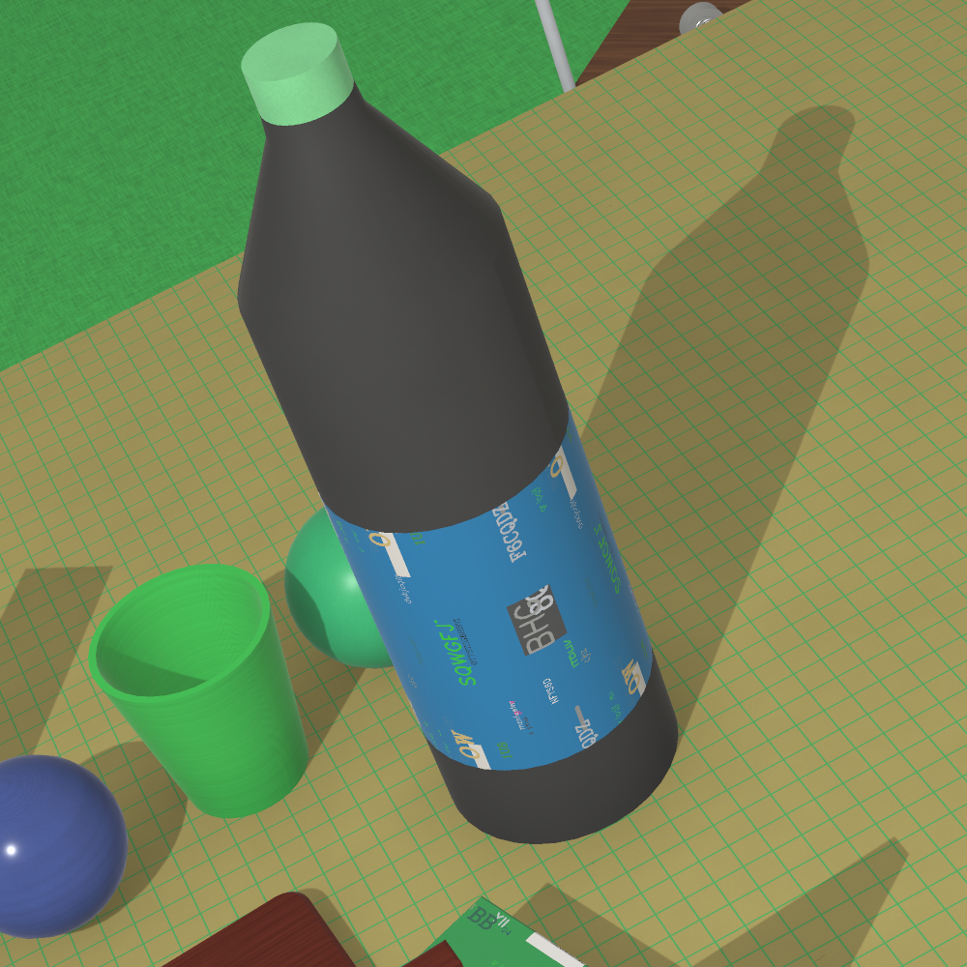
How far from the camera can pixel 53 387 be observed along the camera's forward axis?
126.2 centimetres

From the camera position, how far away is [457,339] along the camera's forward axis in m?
0.824

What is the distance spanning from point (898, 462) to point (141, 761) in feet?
1.044

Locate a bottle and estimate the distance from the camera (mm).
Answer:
(447, 456), 846 mm

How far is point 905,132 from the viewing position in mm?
1221

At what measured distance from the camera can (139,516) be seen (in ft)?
3.840

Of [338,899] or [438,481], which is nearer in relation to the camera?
[438,481]

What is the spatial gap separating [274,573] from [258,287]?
11.91 inches

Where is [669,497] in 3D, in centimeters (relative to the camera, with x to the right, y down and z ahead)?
(7.5, 0.6, 108.2)

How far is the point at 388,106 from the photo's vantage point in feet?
9.936

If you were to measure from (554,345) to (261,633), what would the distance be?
0.259 metres

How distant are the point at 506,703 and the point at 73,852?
0.169 m

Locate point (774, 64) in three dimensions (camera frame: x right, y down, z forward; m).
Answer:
(0.139, -0.201, 1.292)

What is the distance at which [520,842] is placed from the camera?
96.6 cm

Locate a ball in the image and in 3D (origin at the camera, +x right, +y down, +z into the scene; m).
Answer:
(56, 846), at (-0.151, 0.128, 0.956)

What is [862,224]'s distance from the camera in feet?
3.869

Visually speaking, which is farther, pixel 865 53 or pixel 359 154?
pixel 865 53

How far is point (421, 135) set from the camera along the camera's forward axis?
2964mm

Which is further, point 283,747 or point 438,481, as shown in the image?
point 283,747
